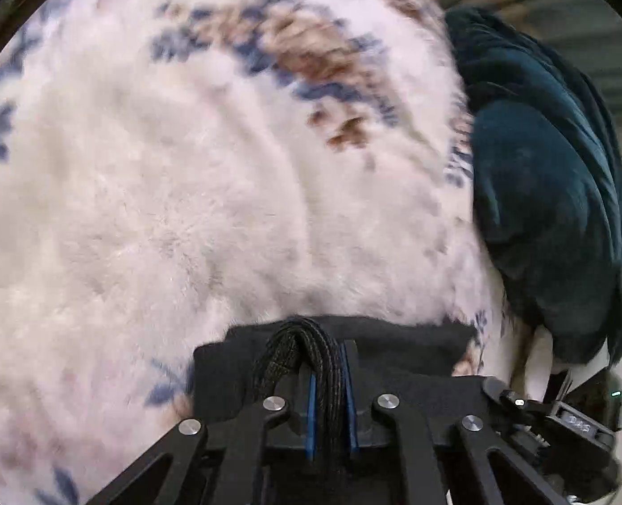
Prompt: How far away from the viewer does the surface at x=321, y=150 sit?
Response: Maybe 17.0 centimeters.

Prompt: Distance from camera to the surface at x=552, y=280 minus distance to the surface at x=358, y=120: what is it?
Response: The surface at x=552, y=280 is farther by 12.9 centimeters.

Prompt: What's the range from the camera to the surface at x=359, y=285?
Response: 17.4 centimeters.

